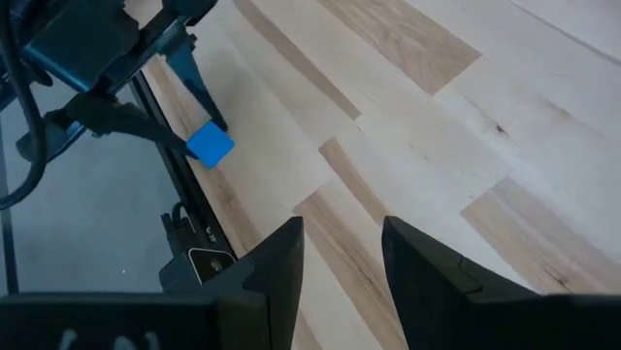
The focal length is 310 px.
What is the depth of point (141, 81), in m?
0.37
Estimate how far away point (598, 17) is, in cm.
20.4
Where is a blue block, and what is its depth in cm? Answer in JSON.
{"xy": [210, 142], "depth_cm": 28.3}
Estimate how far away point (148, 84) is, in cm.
36.5
